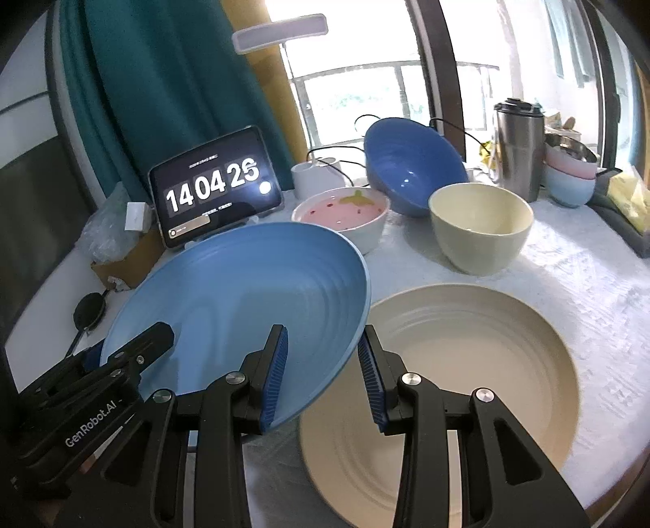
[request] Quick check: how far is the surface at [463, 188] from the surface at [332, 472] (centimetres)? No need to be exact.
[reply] 31 cm.
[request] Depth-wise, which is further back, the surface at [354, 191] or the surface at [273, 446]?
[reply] The surface at [354, 191].
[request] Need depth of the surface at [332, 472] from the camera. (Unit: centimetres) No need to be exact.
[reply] 11 cm.
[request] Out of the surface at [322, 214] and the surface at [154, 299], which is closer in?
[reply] The surface at [154, 299].
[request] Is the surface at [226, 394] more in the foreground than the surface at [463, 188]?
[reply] Yes.
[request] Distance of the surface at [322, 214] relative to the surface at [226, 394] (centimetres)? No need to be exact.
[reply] 30 cm.
